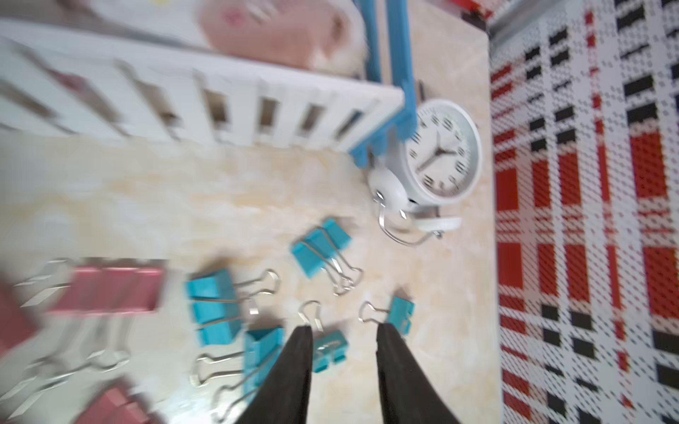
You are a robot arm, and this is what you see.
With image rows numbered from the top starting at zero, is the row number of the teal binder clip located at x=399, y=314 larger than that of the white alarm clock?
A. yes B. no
A
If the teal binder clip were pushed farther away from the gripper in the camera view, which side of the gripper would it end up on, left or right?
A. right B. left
A
